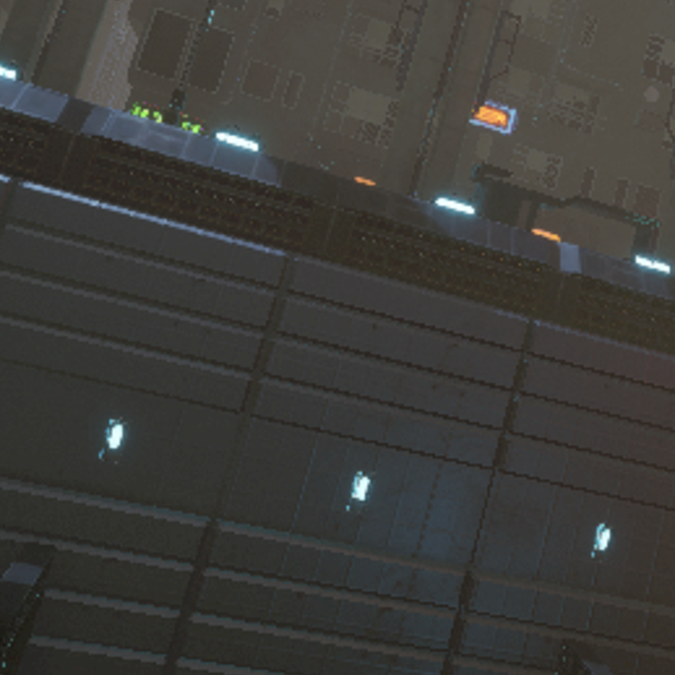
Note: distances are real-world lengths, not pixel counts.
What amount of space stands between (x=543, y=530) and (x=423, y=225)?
311 inches

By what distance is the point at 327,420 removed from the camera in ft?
65.2

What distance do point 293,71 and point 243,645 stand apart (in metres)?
18.8

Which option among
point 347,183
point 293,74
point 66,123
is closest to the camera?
point 66,123

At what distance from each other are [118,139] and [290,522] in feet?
30.9

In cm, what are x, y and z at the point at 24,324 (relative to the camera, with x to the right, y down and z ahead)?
(-639, -52, 1903)

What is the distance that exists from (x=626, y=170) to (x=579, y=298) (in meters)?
13.0

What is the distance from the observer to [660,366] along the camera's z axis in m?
20.6

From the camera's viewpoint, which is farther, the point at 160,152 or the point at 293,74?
the point at 293,74

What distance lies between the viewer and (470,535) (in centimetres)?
2077

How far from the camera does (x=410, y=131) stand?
2368 cm

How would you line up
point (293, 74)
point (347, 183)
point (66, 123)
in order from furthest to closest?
point (293, 74) > point (347, 183) > point (66, 123)

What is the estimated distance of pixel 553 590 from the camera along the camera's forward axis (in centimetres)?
2098

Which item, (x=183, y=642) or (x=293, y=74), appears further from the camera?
(x=293, y=74)

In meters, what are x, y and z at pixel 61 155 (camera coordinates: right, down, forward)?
(-5.99, -4.19, 19.13)

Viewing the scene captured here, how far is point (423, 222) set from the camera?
66.8 feet

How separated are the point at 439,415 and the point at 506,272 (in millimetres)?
3818

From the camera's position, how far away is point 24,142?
757 inches

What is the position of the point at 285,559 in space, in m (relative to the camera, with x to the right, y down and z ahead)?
(-0.95, 4.60, 20.12)

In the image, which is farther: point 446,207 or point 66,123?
point 446,207

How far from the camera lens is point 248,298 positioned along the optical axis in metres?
19.4

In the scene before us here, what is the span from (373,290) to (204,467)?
17.3 feet

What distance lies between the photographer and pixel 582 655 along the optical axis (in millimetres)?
20175
